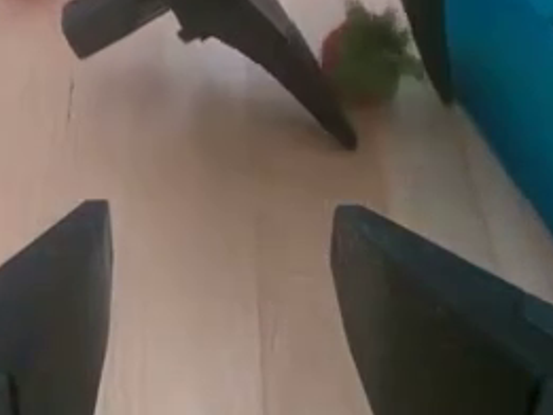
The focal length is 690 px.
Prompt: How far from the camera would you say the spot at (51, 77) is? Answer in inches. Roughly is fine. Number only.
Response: 11

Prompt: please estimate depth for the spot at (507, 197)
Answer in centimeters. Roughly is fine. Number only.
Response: 27

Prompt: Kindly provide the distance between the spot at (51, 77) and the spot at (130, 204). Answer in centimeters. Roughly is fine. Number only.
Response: 8

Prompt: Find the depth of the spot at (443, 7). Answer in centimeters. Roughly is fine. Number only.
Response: 25

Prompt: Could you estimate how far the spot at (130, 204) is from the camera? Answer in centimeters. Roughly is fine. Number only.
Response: 25

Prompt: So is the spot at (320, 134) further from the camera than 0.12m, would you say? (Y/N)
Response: Y.

